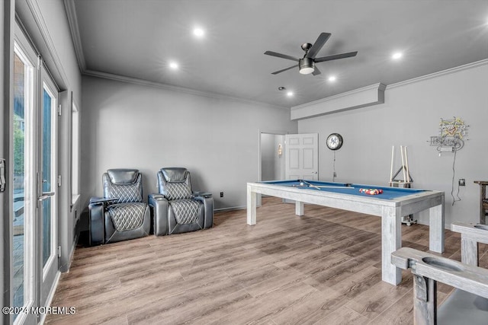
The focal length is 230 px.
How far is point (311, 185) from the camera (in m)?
4.08
